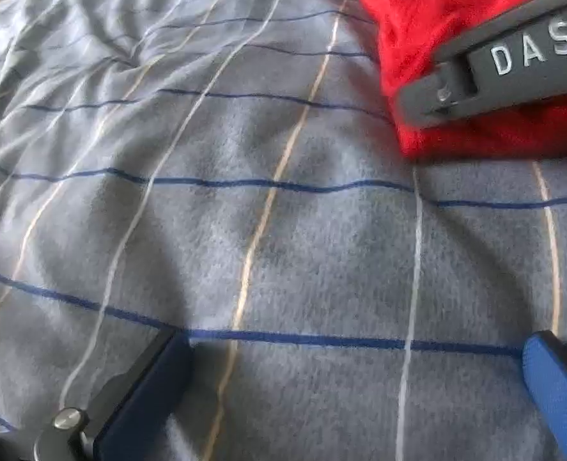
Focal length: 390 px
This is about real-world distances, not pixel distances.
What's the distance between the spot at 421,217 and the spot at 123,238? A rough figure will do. Around 0.10 meters
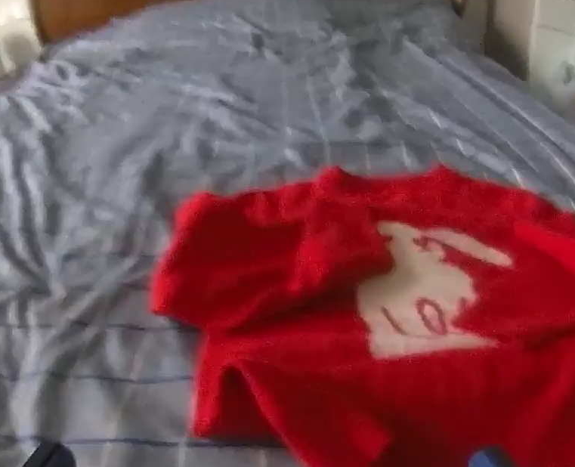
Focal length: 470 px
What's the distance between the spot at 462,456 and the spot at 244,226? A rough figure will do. Around 0.25 meters
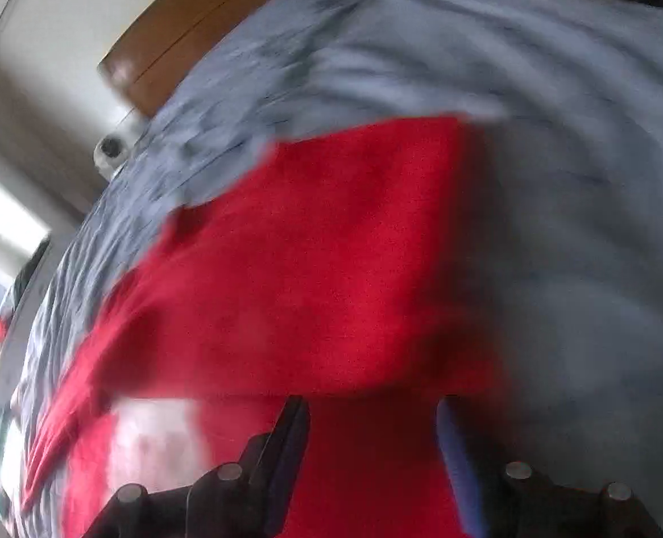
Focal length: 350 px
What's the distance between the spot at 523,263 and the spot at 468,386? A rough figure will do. Around 0.05 meters
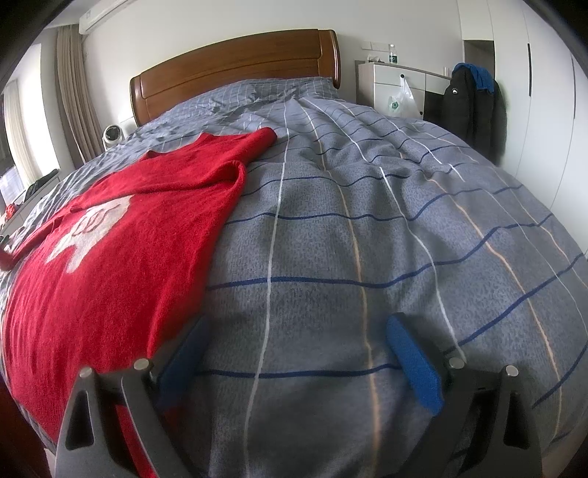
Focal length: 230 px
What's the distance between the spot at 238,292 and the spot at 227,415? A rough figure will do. Around 0.06 meters
